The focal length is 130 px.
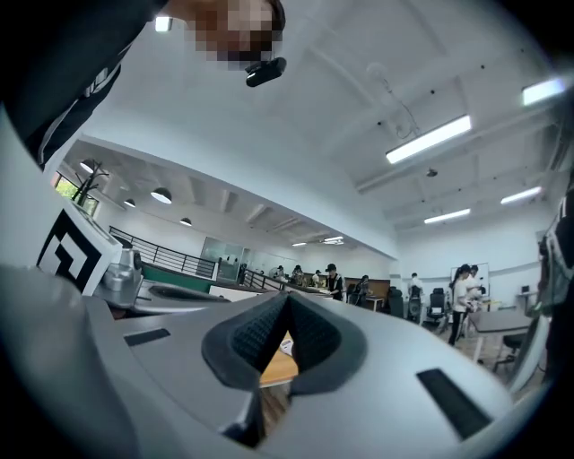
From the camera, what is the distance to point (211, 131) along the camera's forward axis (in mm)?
1577

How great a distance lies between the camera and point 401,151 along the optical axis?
1243 mm

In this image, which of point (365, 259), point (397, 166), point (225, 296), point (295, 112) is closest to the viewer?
point (225, 296)

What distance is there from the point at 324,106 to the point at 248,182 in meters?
1.707

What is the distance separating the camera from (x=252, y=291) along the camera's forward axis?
138.9 cm

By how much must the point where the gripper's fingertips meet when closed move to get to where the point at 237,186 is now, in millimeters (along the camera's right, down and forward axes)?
(-631, -568, 1526)

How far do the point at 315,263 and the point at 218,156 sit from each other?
18.102 ft

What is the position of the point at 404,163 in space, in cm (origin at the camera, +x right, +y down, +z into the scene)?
(231.2, -124.3, 204.3)

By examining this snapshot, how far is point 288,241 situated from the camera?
626.8cm

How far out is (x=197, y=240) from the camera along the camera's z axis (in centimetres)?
542.3

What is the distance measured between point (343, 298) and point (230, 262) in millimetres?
5051

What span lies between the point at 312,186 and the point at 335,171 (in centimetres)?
91.1

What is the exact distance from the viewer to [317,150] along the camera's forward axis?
2566 mm

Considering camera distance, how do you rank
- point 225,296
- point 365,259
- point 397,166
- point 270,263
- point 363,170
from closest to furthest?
point 225,296, point 397,166, point 363,170, point 365,259, point 270,263

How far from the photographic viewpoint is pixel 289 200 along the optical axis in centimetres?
199.8

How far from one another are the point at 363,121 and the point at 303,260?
5.421 metres

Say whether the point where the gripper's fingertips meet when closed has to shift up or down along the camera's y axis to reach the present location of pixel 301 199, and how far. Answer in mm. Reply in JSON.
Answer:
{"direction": "up", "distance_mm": 483}

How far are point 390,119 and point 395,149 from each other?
82.6cm

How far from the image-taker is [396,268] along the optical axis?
149.00 inches

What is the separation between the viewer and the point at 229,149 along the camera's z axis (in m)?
1.674

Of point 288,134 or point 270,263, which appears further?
point 270,263

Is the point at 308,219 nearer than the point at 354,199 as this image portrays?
Yes

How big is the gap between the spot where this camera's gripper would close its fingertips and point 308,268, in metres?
6.144

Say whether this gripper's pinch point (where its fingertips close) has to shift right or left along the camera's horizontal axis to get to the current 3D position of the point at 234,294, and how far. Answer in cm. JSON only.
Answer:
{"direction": "left", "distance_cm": 54.9}

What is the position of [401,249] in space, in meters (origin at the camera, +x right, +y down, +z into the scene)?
(3.956, 0.812, 3.845)

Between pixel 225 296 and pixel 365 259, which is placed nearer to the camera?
pixel 225 296

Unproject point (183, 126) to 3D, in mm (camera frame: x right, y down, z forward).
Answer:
(-1471, -1412, 1373)
